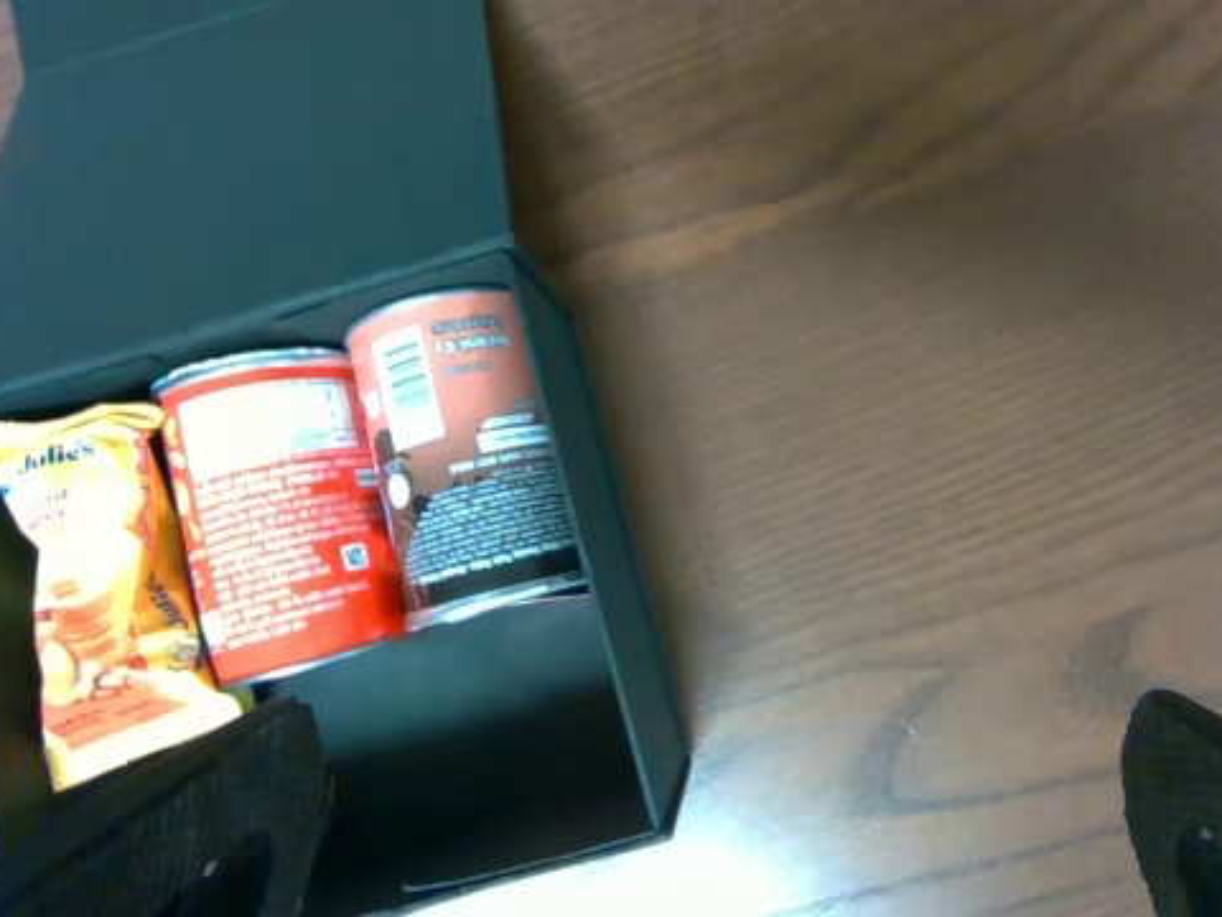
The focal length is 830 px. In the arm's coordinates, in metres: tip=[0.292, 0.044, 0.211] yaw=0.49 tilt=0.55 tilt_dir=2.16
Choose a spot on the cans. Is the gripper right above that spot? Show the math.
Cans: pixel (273, 513)
Spot straight below the gripper: (745, 617)
Error right in the picture ≈ -0.147 m
Error up in the picture ≈ 0.035 m
Picture right, in the arm's axes = (cos(yaw), sin(yaw)) = (cos(0.49), sin(0.49)) = (0.882, 0.471)
Picture up, in the arm's axes = (-sin(yaw), cos(yaw)) = (-0.471, 0.882)
Move = error right × picture right + error up × picture up = -0.147 × (0.882, 0.471) + 0.035 × (-0.471, 0.882) = (-0.146, -0.038) m
Goal = tip + move = (0.292, 0.044) + (-0.146, -0.038) = (0.146, 0.006) m
Length of the move = √((-0.146)² + (-0.038)²) = 0.151 m
Lined up (within 0.02 m)? 0.151 ≥ 0.02, so no
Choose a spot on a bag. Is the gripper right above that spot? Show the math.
Bag: pixel (95, 587)
Spot straight below the gripper: (745, 617)
Error right in the picture ≈ -0.197 m
Error up in the picture ≈ 0.012 m
Picture right, in the arm's axes = (cos(yaw), sin(yaw)) = (cos(0.49), sin(0.49)) = (0.882, 0.471)
Picture up, in the arm's axes = (-sin(yaw), cos(yaw)) = (-0.471, 0.882)
Move = error right × picture right + error up × picture up = -0.197 × (0.882, 0.471) + 0.012 × (-0.471, 0.882) = (-0.179, -0.082) m
Goal = tip + move = (0.292, 0.044) + (-0.179, -0.082) = (0.113, -0.038) m
Length of the move = √((-0.179)² + (-0.082)²) = 0.197 m
Lined up (within 0.02 m)? 0.197 ≥ 0.02, so no
